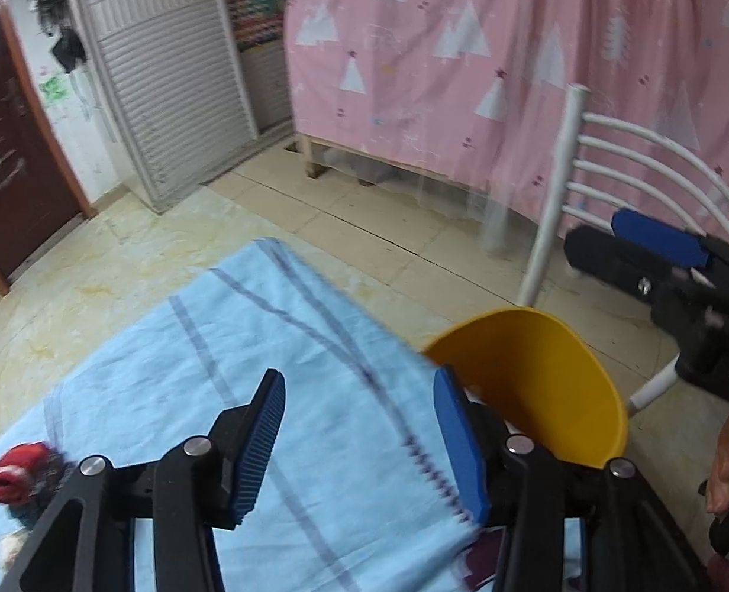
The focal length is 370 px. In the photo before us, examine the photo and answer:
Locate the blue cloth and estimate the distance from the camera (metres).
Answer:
(248,357), 0.249 metres

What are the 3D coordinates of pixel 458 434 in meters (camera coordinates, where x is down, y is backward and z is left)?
(0.037, -0.091, -0.025)

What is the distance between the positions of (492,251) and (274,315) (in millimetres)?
1191

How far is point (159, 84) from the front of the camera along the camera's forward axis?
136.4 cm

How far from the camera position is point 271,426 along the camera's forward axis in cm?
9.9

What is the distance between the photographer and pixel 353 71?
1.212 meters

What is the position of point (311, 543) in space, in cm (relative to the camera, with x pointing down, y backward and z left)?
(13.9, -16.8, 2.9)

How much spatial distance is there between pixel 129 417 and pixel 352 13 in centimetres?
143.0

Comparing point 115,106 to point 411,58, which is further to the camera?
point 115,106

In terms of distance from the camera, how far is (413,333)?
1147 millimetres

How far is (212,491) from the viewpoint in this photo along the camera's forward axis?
2.56 inches

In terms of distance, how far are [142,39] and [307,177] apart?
3.797 feet

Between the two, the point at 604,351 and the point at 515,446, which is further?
the point at 604,351

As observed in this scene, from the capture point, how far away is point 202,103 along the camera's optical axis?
5.301ft

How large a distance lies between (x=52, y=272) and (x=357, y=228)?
1818mm

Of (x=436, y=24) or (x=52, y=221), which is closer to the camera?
(x=436, y=24)

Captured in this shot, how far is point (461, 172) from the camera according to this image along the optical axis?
1.195 metres

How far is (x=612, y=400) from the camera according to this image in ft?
1.018
